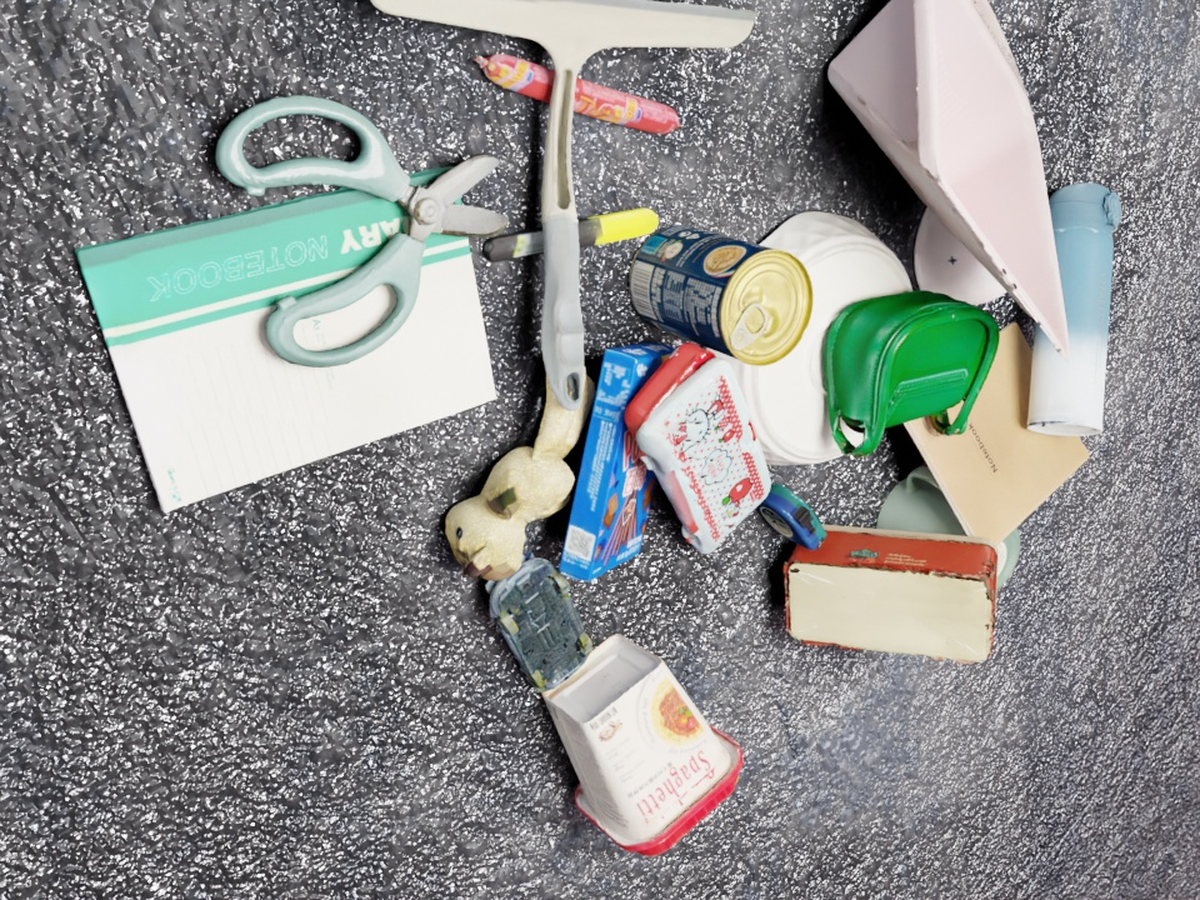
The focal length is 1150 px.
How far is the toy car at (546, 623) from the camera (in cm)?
81.1
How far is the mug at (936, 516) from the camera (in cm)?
101.7
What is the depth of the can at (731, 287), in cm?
76.5
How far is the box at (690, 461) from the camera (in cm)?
80.7
